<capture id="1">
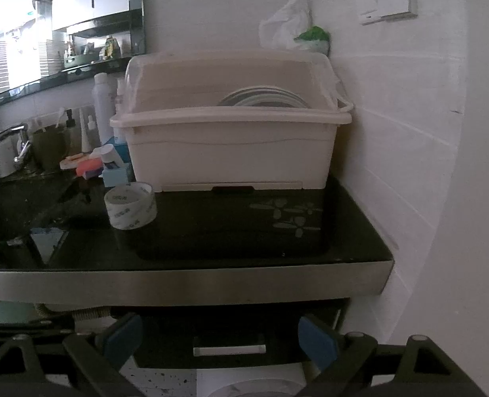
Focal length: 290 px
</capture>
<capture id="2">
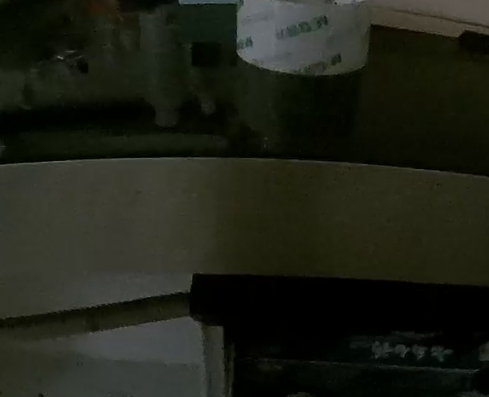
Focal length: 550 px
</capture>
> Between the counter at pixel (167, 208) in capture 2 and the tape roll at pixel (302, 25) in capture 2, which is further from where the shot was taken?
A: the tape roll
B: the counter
A
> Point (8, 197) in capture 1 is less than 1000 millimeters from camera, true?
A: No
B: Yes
B
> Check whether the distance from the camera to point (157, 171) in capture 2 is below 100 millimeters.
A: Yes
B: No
B
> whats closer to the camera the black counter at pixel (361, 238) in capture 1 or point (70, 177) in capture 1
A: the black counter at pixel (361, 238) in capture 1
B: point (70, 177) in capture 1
A
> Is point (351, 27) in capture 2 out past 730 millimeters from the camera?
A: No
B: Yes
A
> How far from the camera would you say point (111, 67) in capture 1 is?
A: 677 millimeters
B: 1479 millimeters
A
